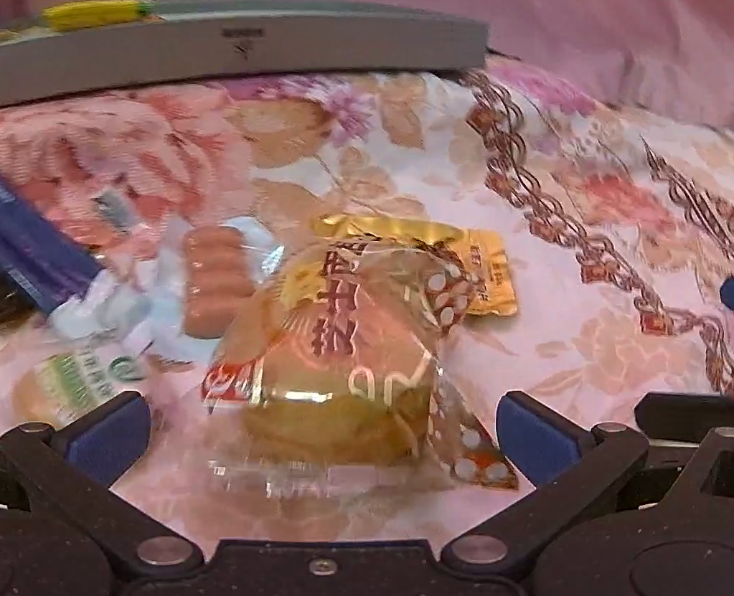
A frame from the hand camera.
<question>Give me the range from the camera to the surface at (x=607, y=150). Answer in mm. No need to be exact.</question>
<answer>I'd say 391 mm.</answer>
<question>Depth estimate for the surface at (x=687, y=404), please. Answer in mm. No need to be exact.</question>
<answer>157 mm.</answer>
<question>Checking: how far is the surface at (x=626, y=265) from my camera right now? Answer in mm. No need to be exact.</question>
<answer>Looks like 307 mm.</answer>
<question>Which one is deeper in the image, the surface at (x=593, y=303) or the surface at (x=313, y=405)?</question>
<answer>the surface at (x=593, y=303)</answer>
<question>Tell me how far it is between the surface at (x=417, y=438) and the surface at (x=607, y=150). Answer in mm. No need to be exact.</question>
<answer>My estimate is 337 mm.</answer>
